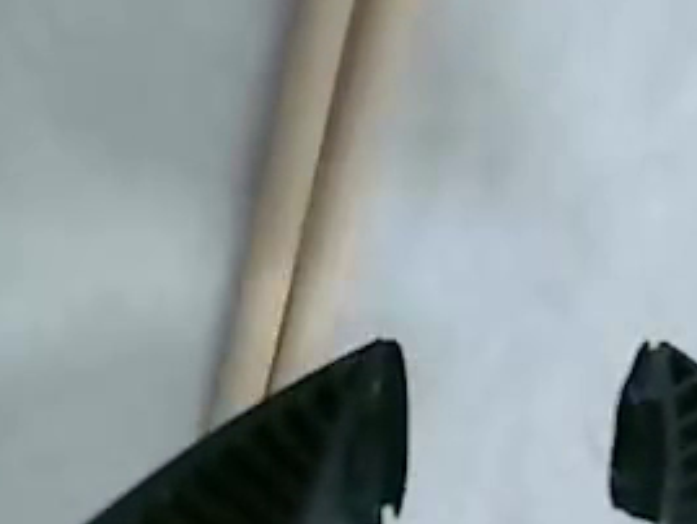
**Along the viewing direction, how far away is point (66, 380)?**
Roughly 16.1 cm from the viewpoint.

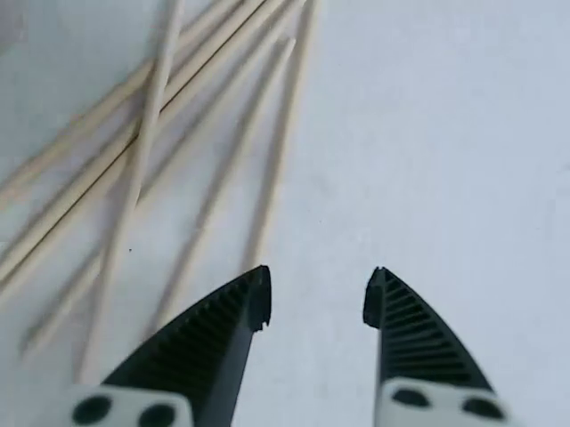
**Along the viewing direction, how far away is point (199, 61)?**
Roughly 17.5 cm from the viewpoint.

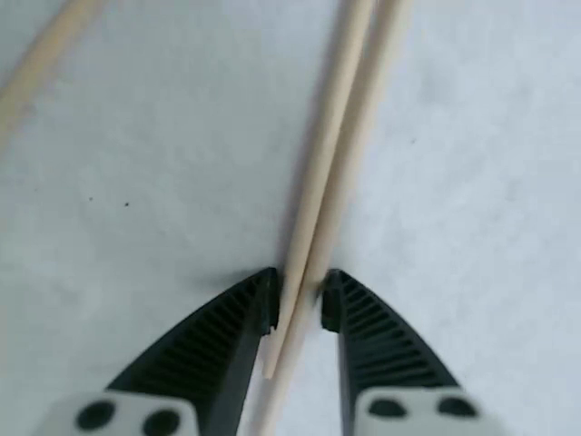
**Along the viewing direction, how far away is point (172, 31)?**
Roughly 11.3 cm from the viewpoint.

